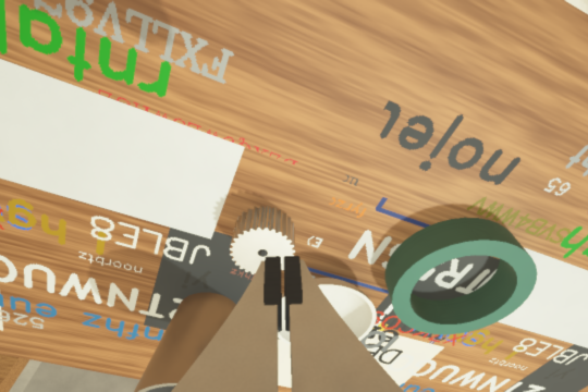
**Compute the depth of the roll of tape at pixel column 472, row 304 in camera coordinates. I need it in mm. Just the number.**
277

**Which one is the hand closer to, the gear or the cup?**
gear

**Sideways adjustment for the roll of tape (mm)? Just the number. Use signs: + is right.**
153

